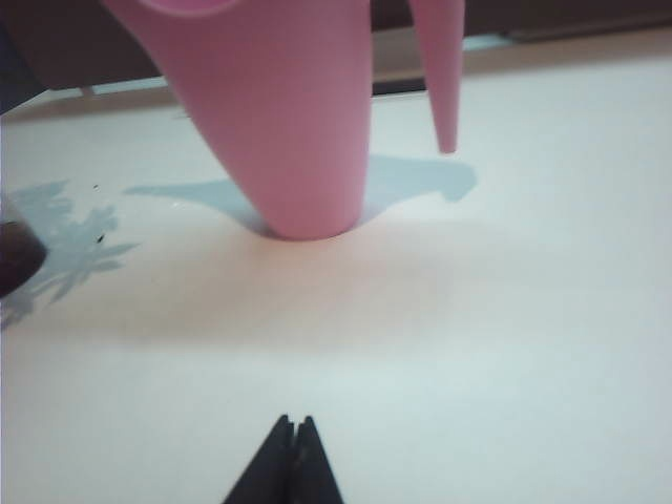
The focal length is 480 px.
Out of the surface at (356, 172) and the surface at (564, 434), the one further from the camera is the surface at (356, 172).
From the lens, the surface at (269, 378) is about 29 cm away.
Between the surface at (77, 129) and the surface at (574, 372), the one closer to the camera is the surface at (574, 372).
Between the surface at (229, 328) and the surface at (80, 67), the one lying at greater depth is the surface at (80, 67).
